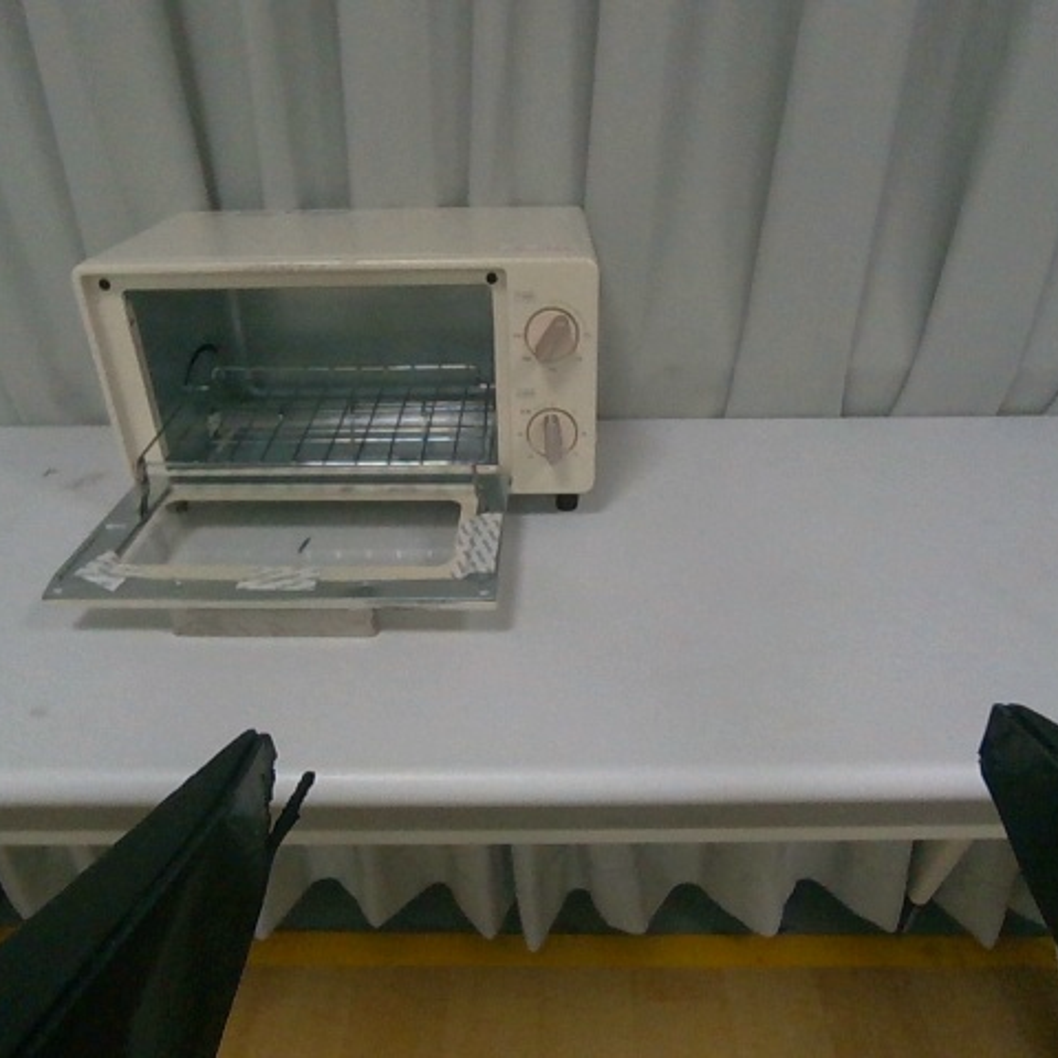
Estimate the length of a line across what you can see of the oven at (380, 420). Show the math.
Physical size: about 36.0 cm
Edge pixels: (111, 420), (594, 420)
Size in the image = 594 - 111 = 483 px
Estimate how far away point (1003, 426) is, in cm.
83.9
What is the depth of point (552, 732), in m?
0.481
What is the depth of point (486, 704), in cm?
49.8
